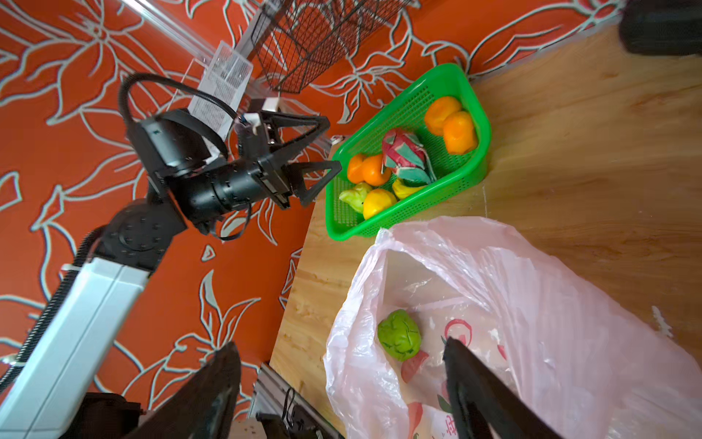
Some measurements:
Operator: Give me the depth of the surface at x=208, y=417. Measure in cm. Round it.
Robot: 8
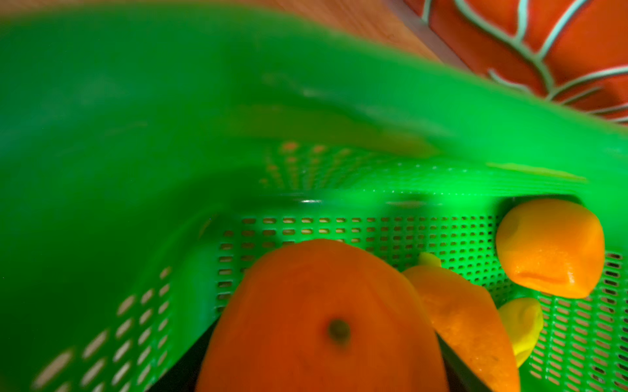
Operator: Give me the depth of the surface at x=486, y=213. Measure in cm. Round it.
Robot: 19
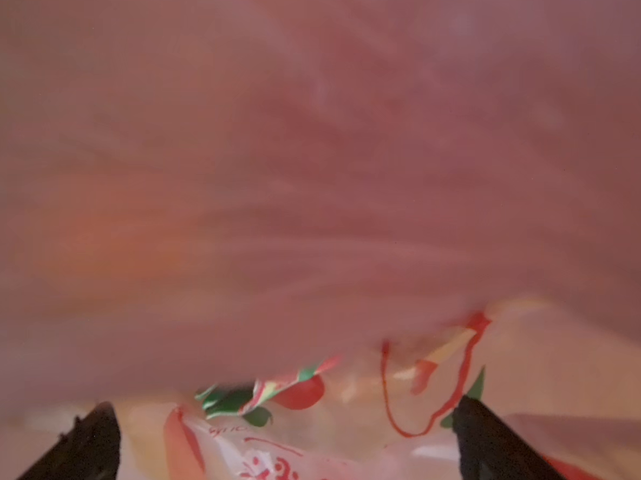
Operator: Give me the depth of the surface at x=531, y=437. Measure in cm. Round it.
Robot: 18
